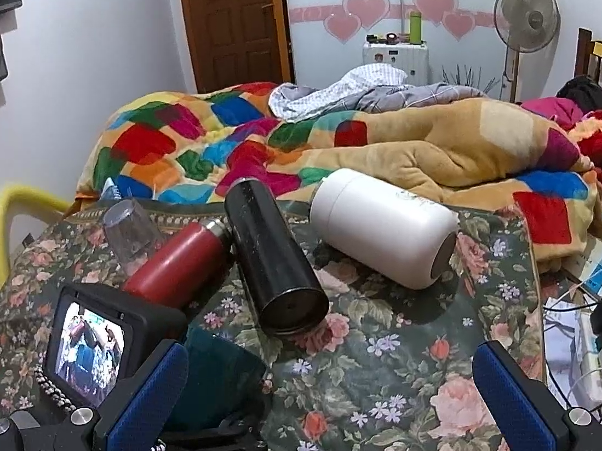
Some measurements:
Question: Quick check: is the white flask narrow enough for fingers that open to 10 cm?
a. Yes
b. No
Answer: a

Question: Which direction, right or left, would a robot push the yellow tube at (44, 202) to get it to the white flask?
a. left
b. right
Answer: b

Question: Looking at the white flask, would the yellow tube have to come closer to the camera or go farther from it to end up there?
a. farther
b. closer
Answer: b

